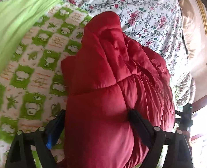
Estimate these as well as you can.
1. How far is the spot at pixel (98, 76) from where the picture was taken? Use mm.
About 87 mm.
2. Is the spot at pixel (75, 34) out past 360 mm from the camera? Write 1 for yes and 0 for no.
0
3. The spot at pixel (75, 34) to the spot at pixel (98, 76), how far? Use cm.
Estimated: 17.4 cm.
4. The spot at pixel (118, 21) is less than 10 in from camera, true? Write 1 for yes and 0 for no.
1
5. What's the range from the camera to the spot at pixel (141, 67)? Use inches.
Somewhere near 6.5 in.
